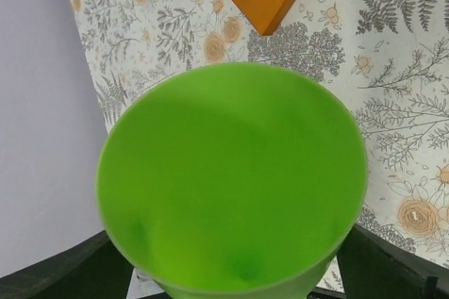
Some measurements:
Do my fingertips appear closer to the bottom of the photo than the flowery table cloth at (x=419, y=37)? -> Yes.
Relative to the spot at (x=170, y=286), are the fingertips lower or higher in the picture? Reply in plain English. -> In the picture, the fingertips appear higher than the spot at (x=170, y=286).
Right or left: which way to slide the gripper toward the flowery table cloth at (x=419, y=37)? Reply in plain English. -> Horizontally, the flowery table cloth is offset from the gripper to the right.
